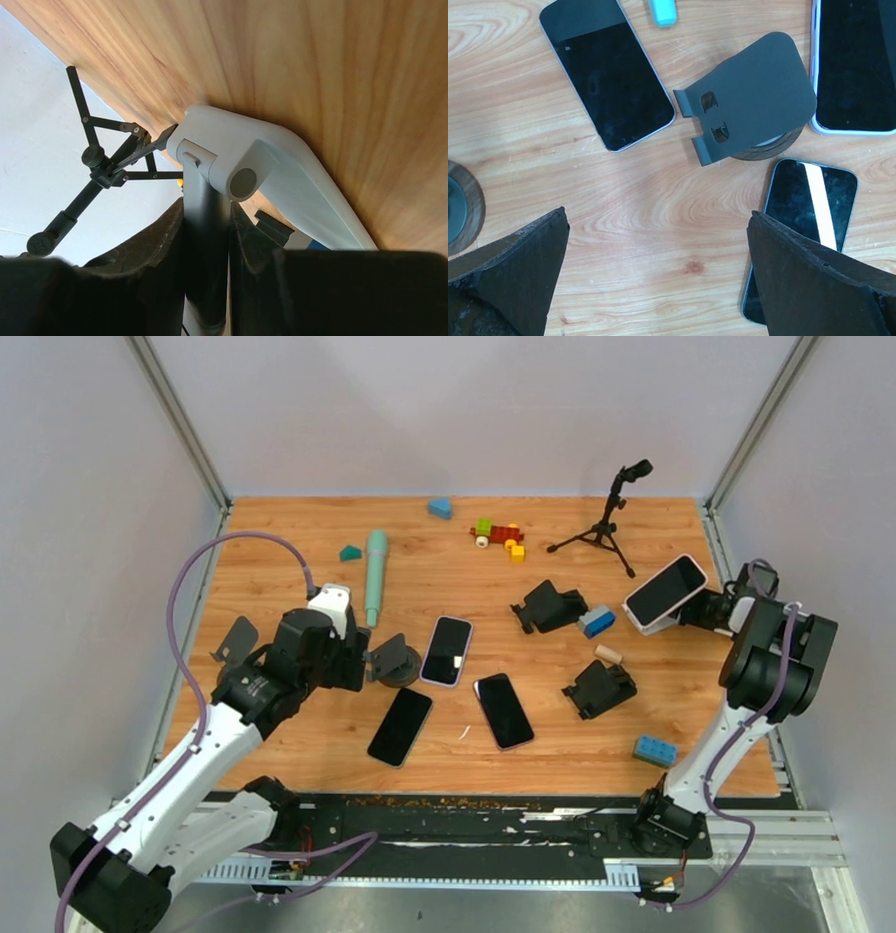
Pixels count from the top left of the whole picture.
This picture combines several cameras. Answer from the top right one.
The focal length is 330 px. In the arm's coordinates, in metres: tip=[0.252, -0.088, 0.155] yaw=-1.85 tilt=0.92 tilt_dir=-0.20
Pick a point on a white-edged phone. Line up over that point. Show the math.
White-edged phone: at (861, 61)
Going straight down, the gripper lands at: (673, 202)
Gap right in the image ≈ 0.156 m
Gap up in the image ≈ 0.121 m
Image right, in the arm's axes = (cos(yaw), sin(yaw)) = (cos(-1.85), sin(-1.85)) = (-0.276, -0.961)
Image up, in the arm's axes = (-sin(yaw), cos(yaw)) = (0.961, -0.276)
Move = gap right · image right + gap up · image up = 0.156 · (-0.276, -0.961) + 0.121 · (0.961, -0.276) = (0.073, -0.183) m
New position = tip + move = (0.252, -0.088) + (0.073, -0.183) = (0.325, -0.271) m
Length of the move = √(0.073² + (-0.183)²) = 0.197 m
Lined up before moving (within 0.02 m)? 0.197 ≥ 0.02, so no
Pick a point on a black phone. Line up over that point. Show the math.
Black phone: at (607, 69)
Going straight down, the gripper lands at: (673, 202)
Gap right in the image ≈ -0.060 m
Gap up in the image ≈ 0.117 m
Image right, in the arm's axes = (cos(yaw), sin(yaw)) = (cos(-1.85), sin(-1.85)) = (-0.276, -0.961)
Image up, in the arm's axes = (-sin(yaw), cos(yaw)) = (0.961, -0.276)
Move = gap right · image right + gap up · image up = -0.060 · (-0.276, -0.961) + 0.117 · (0.961, -0.276) = (0.129, 0.025) m
New position = tip + move = (0.252, -0.088) + (0.129, 0.025) = (0.381, -0.063) m
Length of the move = √(0.129² + 0.025²) = 0.131 m
Lined up before moving (within 0.02 m)? 0.131 ≥ 0.02, so no
